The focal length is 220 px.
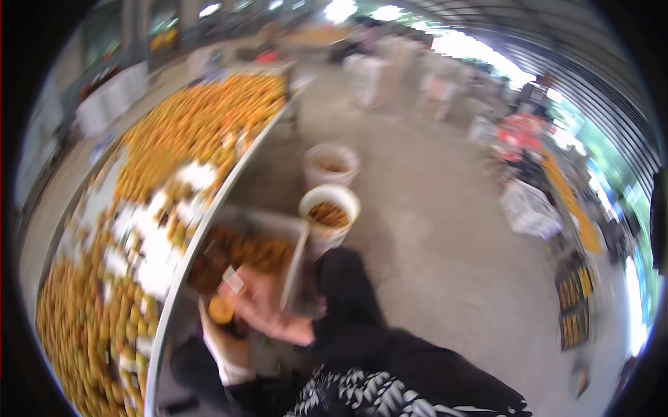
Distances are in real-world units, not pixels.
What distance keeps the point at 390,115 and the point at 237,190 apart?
1.658m

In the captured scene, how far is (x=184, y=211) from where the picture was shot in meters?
0.548

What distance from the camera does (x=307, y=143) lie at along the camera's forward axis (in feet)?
4.785

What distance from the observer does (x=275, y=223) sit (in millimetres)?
782

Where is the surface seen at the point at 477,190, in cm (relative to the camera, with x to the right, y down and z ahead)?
(111.1, -26.3, 150.0)

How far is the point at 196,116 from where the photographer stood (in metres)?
0.791

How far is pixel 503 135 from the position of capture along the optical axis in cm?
141.9

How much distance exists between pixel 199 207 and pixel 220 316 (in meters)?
0.438

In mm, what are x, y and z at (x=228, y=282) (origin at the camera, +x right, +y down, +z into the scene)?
(-161, 85, 264)

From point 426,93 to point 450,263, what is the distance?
2157 millimetres

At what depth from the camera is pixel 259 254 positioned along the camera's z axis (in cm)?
76.1

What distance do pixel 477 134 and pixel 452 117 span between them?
0.431 metres

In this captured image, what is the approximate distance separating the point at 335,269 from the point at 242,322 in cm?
25.7

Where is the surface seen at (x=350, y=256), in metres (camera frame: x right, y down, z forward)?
(0.020, 0.083, 0.516)

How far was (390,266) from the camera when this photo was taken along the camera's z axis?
0.990 m

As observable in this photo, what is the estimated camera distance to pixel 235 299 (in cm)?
26.2

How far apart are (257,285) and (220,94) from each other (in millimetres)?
1237

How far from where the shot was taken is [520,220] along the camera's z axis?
119.1cm
